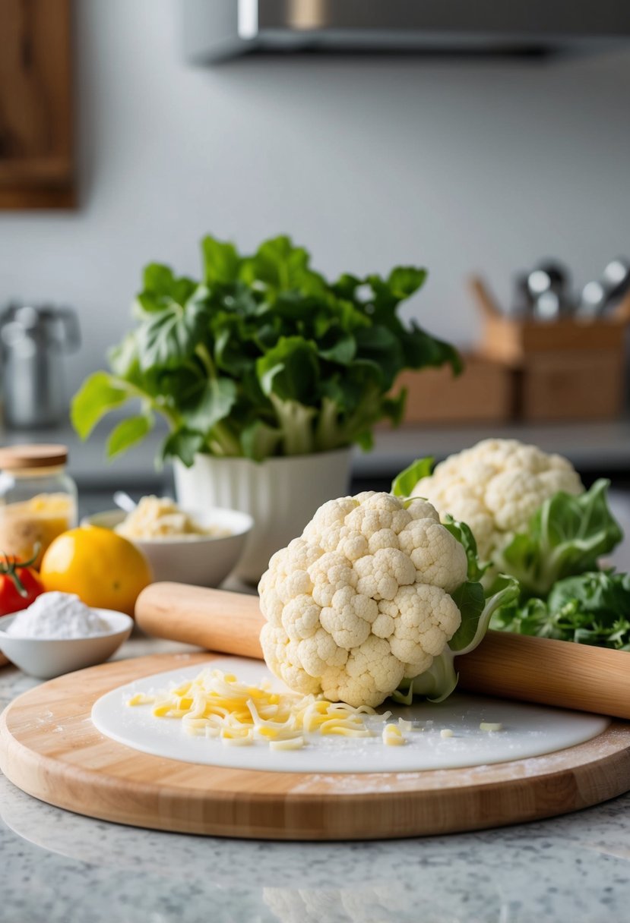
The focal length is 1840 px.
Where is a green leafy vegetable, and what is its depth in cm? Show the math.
Pixel: (262, 355)
Edge pixels: (82, 385), (448, 344)
Size in the image = √((448 - 82)² + (385 - 344)²) = 368 px
Actual size ≈ 29.8 cm
Distance = focal length × actual size / size in the image = 1840 × 29.8 / 368 = 149.0 cm
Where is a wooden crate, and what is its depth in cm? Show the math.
Pixel: (558, 360)
Edge pixels: (484, 327), (622, 392)
Size in the image = √((622 - 484)² + (392 - 327)²) = 153 px
Actual size ≈ 22.0 cm
Distance = focal length × actual size / size in the image = 1840 × 22.0 / 153 = 264.6 cm
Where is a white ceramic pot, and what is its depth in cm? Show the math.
Pixel: (264, 496)
Edge pixels: (179, 504), (347, 487)
Size in the image = √((347 - 179)² + (504 - 487)²) = 169 px
Actual size ≈ 13.8 cm
Distance = focal length × actual size / size in the image = 1840 × 13.8 / 169 = 150.2 cm
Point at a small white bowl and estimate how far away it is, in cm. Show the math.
Pixel: (191, 549)
Edge pixels: (81, 524), (242, 549)
Size in the image = √((242 - 81)² + (549 - 524)²) = 163 px
Actual size ≈ 12.5 cm
Distance = focal length × actual size / size in the image = 1840 × 12.5 / 163 = 141.1 cm
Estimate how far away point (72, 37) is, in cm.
258.7
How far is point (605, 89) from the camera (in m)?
2.767
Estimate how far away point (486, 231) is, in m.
2.771
